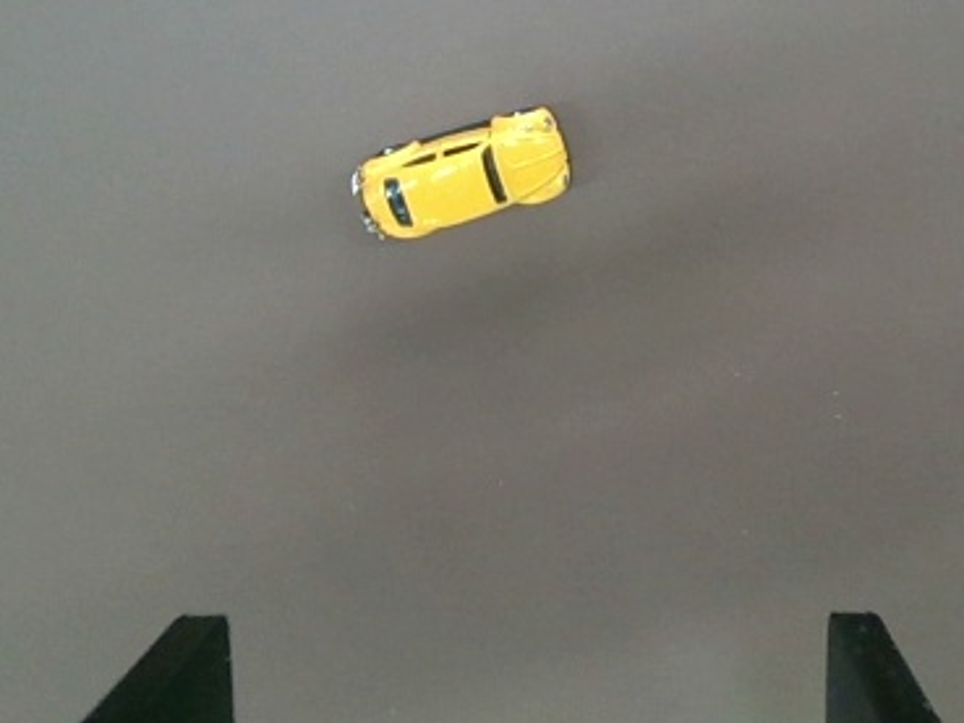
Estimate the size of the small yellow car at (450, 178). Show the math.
Real size: about 10.8 cm
Endpoints: (361, 204), (564, 146)
Apparent size = sqrt((564 - 361)^2 + (204 - 146)^2) = 211 px
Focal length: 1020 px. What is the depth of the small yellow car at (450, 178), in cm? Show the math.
Distance from the camera = focal length * real size / apparent size = 1020 * 10.8 / 211 = 52.2 cm
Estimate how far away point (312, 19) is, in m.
0.500
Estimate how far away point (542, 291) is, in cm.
55.7
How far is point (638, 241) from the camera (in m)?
0.553
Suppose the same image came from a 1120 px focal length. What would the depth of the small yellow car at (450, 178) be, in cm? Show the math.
Distance from the camera = focal length * real size / apparent size = 1120 * 10.8 / 211 = 57.3 cm
